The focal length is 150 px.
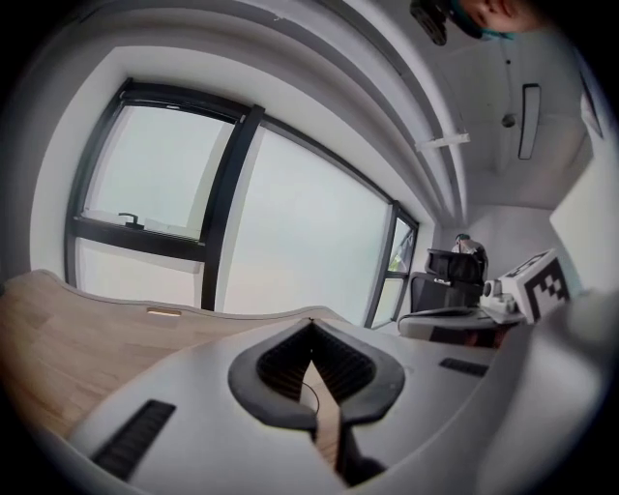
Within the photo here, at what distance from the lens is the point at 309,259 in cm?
110.1

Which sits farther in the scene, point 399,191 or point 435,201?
point 435,201

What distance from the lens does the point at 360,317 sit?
1601 millimetres

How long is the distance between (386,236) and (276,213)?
1.34m

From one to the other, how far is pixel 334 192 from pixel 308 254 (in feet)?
1.82

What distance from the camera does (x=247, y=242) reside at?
84.5 centimetres

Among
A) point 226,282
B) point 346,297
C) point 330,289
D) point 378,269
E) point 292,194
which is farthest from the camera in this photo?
point 378,269

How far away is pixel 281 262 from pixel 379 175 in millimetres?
1142

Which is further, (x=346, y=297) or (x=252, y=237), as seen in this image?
(x=346, y=297)

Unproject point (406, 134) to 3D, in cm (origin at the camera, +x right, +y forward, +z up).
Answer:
(76.3, 85.3, 88.7)

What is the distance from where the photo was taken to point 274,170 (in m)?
0.87

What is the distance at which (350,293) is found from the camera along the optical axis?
1429mm

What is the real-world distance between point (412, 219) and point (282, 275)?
6.884ft

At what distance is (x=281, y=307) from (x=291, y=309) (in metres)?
0.09

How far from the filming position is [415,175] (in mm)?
1304

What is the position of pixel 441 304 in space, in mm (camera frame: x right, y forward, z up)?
(787, 664, -340)

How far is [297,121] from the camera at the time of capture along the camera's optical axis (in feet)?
2.51

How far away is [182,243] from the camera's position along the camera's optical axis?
1.960 feet

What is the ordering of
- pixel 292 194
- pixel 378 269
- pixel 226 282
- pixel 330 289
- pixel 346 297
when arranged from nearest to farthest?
pixel 226 282, pixel 292 194, pixel 330 289, pixel 346 297, pixel 378 269

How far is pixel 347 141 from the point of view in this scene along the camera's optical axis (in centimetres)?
86.5

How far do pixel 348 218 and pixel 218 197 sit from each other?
1.03 metres

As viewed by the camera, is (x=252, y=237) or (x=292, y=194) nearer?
(x=252, y=237)

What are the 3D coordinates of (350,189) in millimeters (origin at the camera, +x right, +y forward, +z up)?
(372, 1253, 523)
